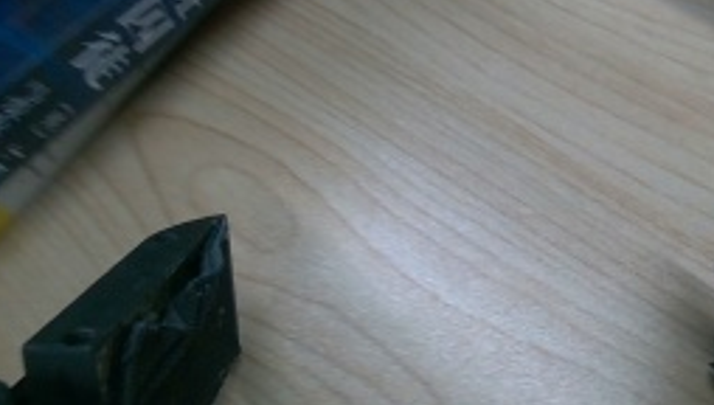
Question: How far does the point at <560, 307> sit from the point at <296, 305>? Report lengths in cm.
Answer: 4.6

Question: please estimate depth for the point at <327, 21>
Report lengths in cm.
Answer: 13.7

Question: Can you tell how far the point at <566, 175> is from the camera? Report lengths in cm.
Answer: 11.3

Question: For the point at <706, 378> and the point at <147, 46>, whose distance to the camera is larger?
Answer: point at <147, 46>

Question: How far back from the lens is the point at <296, 305>? Report lengths in cm.
Answer: 10.9

Question: How far does the point at <566, 181> lie from the point of view of this shot? Report lengths in cm.
Answer: 11.2

